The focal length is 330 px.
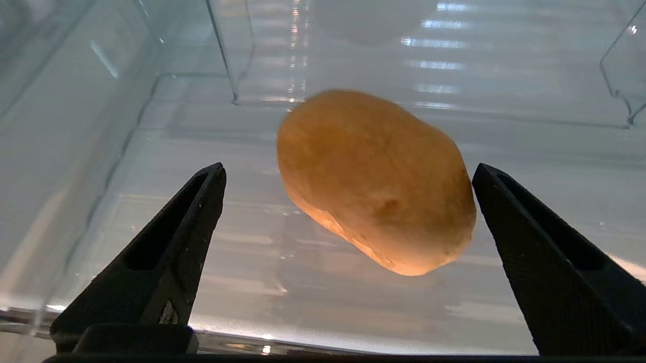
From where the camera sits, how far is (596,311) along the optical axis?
0.225 ft

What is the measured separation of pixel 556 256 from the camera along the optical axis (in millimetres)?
80

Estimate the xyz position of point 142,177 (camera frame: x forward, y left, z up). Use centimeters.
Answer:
(21.9, 12.2, 0.3)

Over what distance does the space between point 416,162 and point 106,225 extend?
0.197 metres

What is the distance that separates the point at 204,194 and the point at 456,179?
0.289ft

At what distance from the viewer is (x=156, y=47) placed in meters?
0.259

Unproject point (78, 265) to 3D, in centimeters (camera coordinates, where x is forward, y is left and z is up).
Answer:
(19.5, 14.8, -5.0)

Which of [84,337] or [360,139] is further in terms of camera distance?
[360,139]

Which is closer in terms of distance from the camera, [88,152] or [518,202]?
[518,202]

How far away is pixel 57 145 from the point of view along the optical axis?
0.202m

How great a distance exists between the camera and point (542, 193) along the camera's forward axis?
0.635 feet

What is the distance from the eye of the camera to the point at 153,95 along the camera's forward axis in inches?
9.85

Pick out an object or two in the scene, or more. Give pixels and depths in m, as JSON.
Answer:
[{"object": "tan potato", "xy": [376, 182], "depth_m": 0.110}]

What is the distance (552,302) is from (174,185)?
20.7cm

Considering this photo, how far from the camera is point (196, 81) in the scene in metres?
0.252

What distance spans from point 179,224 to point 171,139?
0.160m

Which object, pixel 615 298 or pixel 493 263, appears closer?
pixel 615 298

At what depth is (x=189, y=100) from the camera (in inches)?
9.63
